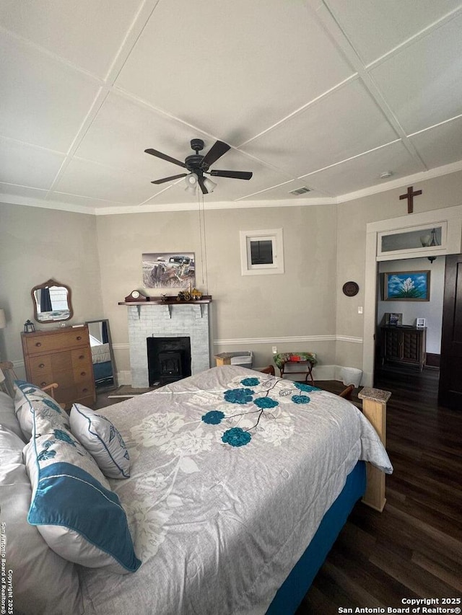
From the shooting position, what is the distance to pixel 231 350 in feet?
13.2

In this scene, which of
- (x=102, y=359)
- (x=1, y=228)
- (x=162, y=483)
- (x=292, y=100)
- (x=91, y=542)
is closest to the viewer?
(x=91, y=542)

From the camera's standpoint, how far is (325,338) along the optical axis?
13.0 ft

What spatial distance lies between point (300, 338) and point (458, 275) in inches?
84.1

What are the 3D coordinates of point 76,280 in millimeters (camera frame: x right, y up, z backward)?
(-2432, 431, -3691)

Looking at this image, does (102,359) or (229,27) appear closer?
(229,27)

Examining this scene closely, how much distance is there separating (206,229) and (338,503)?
11.9 ft

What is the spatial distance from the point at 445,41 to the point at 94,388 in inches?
192

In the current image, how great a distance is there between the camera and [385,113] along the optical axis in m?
1.86

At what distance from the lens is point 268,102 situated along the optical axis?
67.4 inches

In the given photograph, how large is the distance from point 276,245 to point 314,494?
131 inches

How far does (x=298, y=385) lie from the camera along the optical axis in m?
2.07

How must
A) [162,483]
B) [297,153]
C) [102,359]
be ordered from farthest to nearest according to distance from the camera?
[102,359] → [297,153] → [162,483]

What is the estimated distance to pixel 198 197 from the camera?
359cm

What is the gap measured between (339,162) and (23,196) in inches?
160

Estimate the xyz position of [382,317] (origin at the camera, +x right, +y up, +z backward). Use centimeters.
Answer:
(328, -22, -507)

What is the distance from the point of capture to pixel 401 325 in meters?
4.77

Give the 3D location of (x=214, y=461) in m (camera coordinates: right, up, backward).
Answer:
(-0.09, -0.81, -1.23)

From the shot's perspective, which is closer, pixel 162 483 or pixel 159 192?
pixel 162 483

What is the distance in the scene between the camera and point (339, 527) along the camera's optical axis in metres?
1.46

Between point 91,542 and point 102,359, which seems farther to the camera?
point 102,359

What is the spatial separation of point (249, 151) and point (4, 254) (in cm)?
337

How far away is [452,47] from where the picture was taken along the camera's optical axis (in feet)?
4.43
